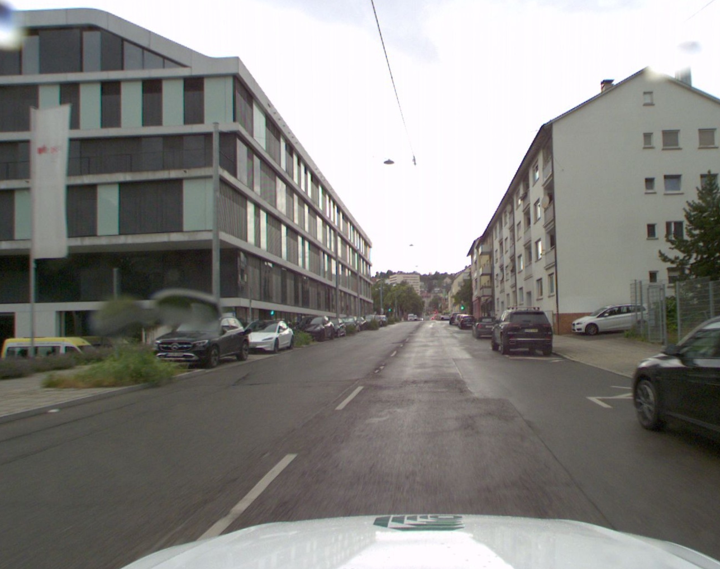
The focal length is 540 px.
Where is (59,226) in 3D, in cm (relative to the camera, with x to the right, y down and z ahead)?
(-885, -168, 1722)

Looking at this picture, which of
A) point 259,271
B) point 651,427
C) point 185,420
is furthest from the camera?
point 259,271

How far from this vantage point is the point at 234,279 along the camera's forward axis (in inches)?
1362

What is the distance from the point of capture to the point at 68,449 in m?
7.63

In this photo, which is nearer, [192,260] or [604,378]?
[604,378]

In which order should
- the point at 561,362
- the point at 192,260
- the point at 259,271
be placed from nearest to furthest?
the point at 561,362 → the point at 192,260 → the point at 259,271

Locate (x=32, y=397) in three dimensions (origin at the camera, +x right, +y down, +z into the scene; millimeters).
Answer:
(-6942, 2424, 12270)

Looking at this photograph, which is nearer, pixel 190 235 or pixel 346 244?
pixel 190 235

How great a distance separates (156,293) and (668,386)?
33.1 meters

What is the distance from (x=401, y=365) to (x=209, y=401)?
25.2 feet

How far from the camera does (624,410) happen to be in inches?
342

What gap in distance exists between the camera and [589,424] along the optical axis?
765 cm

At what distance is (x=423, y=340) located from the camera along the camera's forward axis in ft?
110

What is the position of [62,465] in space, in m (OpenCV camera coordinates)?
(-3.47, 2.12, 6.68)

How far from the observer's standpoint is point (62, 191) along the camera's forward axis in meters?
16.9

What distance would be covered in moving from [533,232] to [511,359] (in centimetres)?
2228

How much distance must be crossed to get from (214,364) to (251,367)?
1.94 metres

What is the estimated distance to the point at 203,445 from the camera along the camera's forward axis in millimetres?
7337

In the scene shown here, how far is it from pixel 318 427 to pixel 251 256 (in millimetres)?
30071

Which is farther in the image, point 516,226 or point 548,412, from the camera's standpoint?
point 516,226

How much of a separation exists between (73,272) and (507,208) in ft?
118

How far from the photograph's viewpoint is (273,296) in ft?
137

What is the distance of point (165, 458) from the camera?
264 inches
